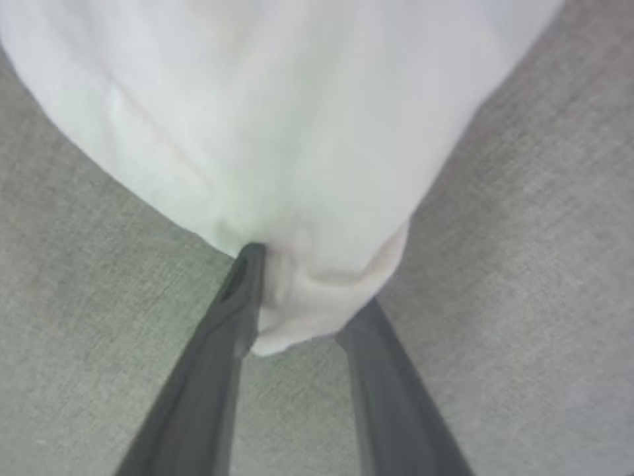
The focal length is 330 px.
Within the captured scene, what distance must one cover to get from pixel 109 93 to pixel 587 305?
0.148 meters

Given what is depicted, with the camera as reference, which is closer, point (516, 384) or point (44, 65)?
point (44, 65)

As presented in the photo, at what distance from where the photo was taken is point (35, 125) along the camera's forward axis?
85 mm

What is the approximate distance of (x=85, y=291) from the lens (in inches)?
4.08

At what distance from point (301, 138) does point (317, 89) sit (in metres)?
0.012

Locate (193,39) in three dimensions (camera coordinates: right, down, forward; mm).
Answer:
(-29, -47, 74)

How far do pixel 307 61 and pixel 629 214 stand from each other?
93mm

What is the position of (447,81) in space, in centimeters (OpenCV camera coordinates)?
(3.1, -3.7, 7.6)

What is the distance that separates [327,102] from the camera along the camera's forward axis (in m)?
0.079

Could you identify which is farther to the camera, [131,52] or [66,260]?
[66,260]

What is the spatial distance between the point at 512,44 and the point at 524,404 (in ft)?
0.375

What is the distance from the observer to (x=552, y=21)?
67 mm

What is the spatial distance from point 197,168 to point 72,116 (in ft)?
0.125

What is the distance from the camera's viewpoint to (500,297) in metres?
0.095

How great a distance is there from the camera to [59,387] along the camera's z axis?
0.123 m

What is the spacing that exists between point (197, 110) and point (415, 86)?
5.5 cm

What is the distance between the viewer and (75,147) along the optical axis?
0.282ft

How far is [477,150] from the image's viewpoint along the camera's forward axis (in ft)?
0.258

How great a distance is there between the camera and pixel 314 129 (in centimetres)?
8.2

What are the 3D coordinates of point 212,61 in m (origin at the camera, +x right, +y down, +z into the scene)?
(-0.025, -0.043, 0.076)

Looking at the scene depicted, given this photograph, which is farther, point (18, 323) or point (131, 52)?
point (18, 323)
